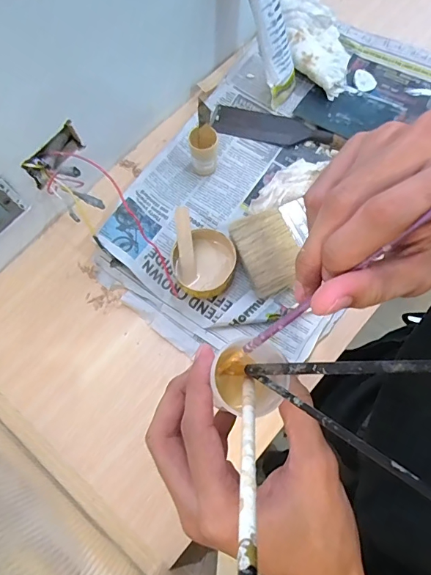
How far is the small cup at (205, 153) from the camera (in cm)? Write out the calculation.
Edges: (204, 124), (204, 176)
Actual size ≈ 7.3 cm
Size in pixels = 176 - 124 = 52 px
Focal length ≈ 420 px
Depth = focal length · actual size / size in pixels = 420 · 7.3 / 52 = 59.0 cm
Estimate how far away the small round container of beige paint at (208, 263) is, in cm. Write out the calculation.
Edges: (203, 228), (203, 299)
Actual size ≈ 9.4 cm
Size in pixels = 299 - 228 = 71 px
Depth = focal length · actual size / size in pixels = 420 · 9.4 / 71 = 55.6 cm
